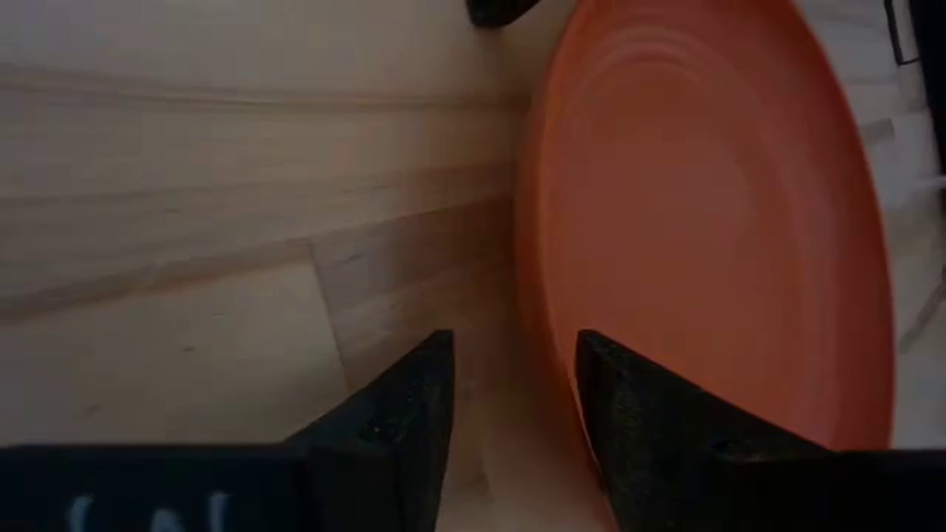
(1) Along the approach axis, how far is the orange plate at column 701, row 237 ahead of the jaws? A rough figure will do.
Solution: approx. 7 cm
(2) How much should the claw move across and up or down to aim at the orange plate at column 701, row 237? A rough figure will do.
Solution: 7 cm to the right; 1 cm up
